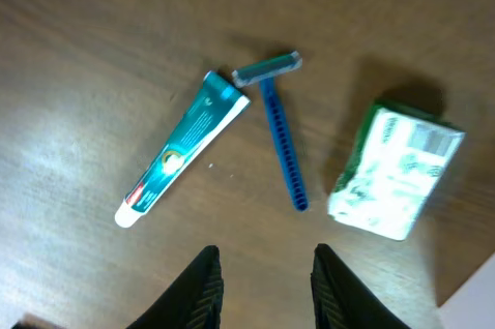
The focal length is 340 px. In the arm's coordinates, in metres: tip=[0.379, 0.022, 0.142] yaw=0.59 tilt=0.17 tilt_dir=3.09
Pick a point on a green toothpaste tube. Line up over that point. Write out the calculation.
Green toothpaste tube: at (220, 105)
Spot straight below the gripper: (299, 118)
Offset right in the picture ≈ -0.054 m
Offset up in the picture ≈ 0.010 m
Picture right, in the arm's axes = (cos(yaw), sin(yaw)) = (cos(0.59), sin(0.59)) = (0.831, 0.556)
Picture up, in the arm's axes = (-sin(yaw), cos(yaw)) = (-0.556, 0.831)
Move = offset right × picture right + offset up × picture up = -0.054 × (0.831, 0.556) + 0.010 × (-0.556, 0.831) = (-0.050, -0.022) m
Target = tip + move = (0.379, 0.022) + (-0.050, -0.022) = (0.329, 0.000) m
Length of the move = √((-0.050)² + (-0.022)²) = 0.055 m
Lined up before the move (within 0.02 m)? 0.055 ≥ 0.02, so no
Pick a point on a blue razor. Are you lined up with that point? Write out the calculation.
Blue razor: at (261, 71)
Spot straight below the gripper: (299, 118)
Offset right in the picture ≈ -0.025 m
Offset up in the picture ≈ 0.033 m
Picture right, in the arm's axes = (cos(yaw), sin(yaw)) = (cos(0.59), sin(0.59)) = (0.831, 0.556)
Picture up, in the arm's axes = (-sin(yaw), cos(yaw)) = (-0.556, 0.831)
Move = offset right × picture right + offset up × picture up = -0.025 × (0.831, 0.556) + 0.033 × (-0.556, 0.831) = (-0.039, 0.014) m
Target = tip + move = (0.379, 0.022) + (-0.039, 0.014) = (0.340, 0.036) m
Length of the move = √((-0.039)² + 0.014²) = 0.041 m
Lined up (within 0.02 m)? 0.041 ≥ 0.02, so no
